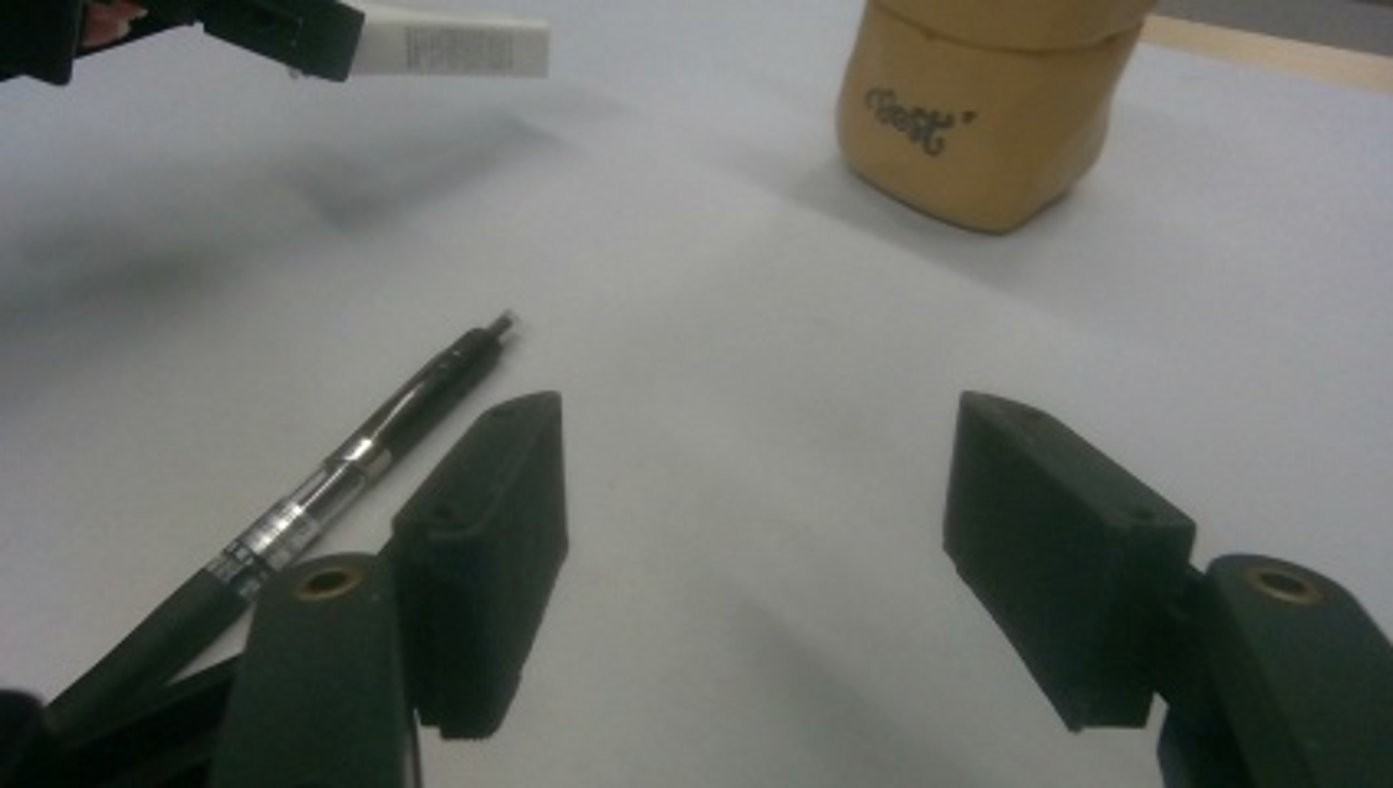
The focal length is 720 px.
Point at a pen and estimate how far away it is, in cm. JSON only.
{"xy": [215, 595], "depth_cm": 14.7}
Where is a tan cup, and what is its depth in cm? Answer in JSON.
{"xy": [980, 83], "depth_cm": 19.6}
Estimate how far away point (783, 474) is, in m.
0.171
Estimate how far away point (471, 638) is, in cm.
6.9
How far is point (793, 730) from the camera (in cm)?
13.1
